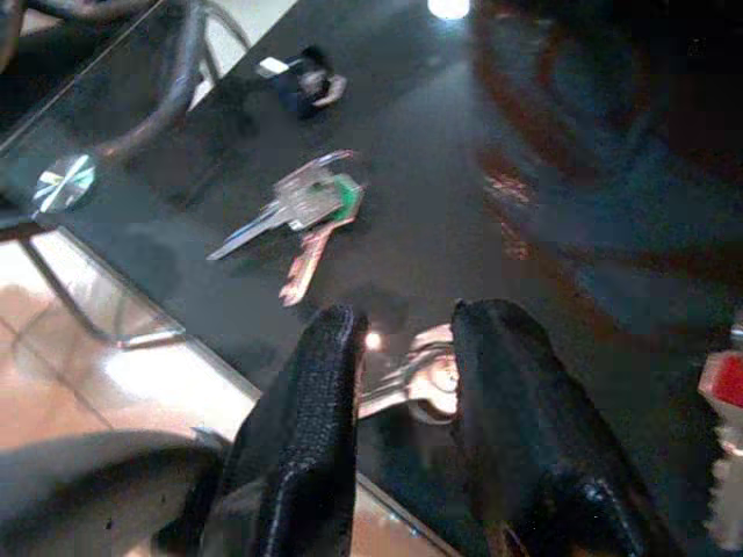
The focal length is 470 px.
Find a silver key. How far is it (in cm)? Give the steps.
Location: (308, 197)
Opposite edges: (215, 250), (334, 181)
Apparent span = sqrt((334 - 215)^2 + (250 - 181)^2) = 138 px
True span ≈ 5.2 cm
Distance from the camera = focal length * true span / apparent span = 470 * 5.2 / 138 = 17.7 cm
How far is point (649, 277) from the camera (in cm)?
14.0
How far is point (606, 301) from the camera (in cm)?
14.0
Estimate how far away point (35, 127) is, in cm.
22.5
